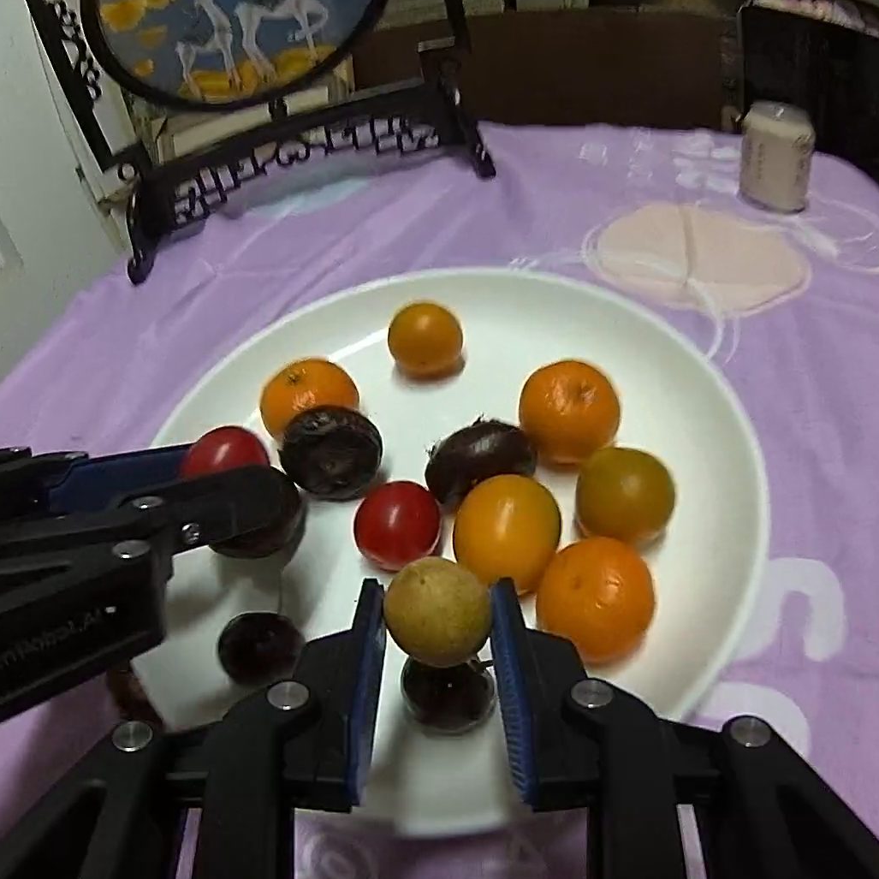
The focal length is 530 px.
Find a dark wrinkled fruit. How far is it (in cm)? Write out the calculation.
Position in the image: (331, 449)
Endpoints: (281, 443), (380, 462)
Size in pixels = sqrt((380 - 281)^2 + (462 - 443)^2) = 101 px
True size: about 4.0 cm
Distance = focal length * true size / size in pixels = 530 * 4.0 / 101 = 21.0 cm
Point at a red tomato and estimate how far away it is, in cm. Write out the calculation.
Position in the image: (398, 526)
Endpoints: (356, 545), (438, 504)
Size in pixels = sqrt((438 - 356)^2 + (545 - 504)^2) = 92 px
True size: about 3.2 cm
Distance = focal length * true size / size in pixels = 530 * 3.2 / 92 = 18.4 cm
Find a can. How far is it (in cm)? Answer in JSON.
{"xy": [779, 133], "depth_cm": 29.7}
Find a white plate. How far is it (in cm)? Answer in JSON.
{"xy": [522, 322], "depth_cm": 26.0}
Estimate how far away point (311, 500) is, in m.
0.223
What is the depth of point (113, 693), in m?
0.166
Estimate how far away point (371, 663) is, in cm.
9.1
